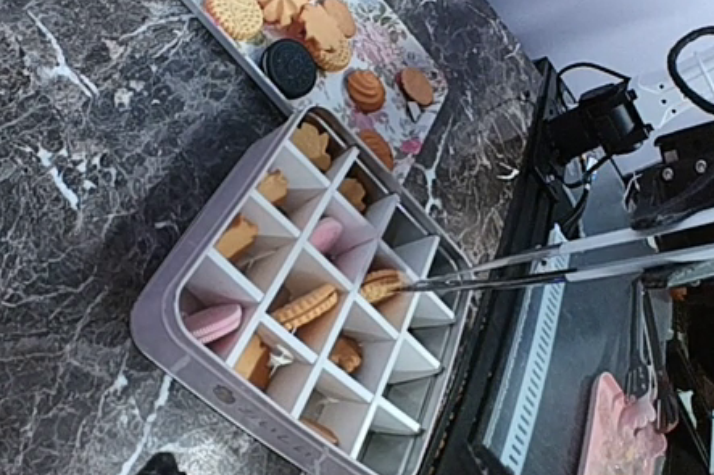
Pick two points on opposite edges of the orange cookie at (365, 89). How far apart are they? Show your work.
Physical size ≈ 3.8 cm
Edges: (359, 71), (373, 112)
Size in the image = √((373 − 359)² + (112 − 71)²) = 43 px
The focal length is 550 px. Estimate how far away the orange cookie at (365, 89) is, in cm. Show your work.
Distance from the camera = focal length × physical size / size in the image = 550 × 3.8 / 43 = 48.6 cm
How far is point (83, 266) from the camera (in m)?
0.273
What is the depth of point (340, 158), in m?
0.366
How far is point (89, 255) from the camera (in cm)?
27.8
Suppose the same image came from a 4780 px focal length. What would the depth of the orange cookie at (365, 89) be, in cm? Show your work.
Distance from the camera = focal length × physical size / size in the image = 4780 × 3.8 / 43 = 422.4 cm
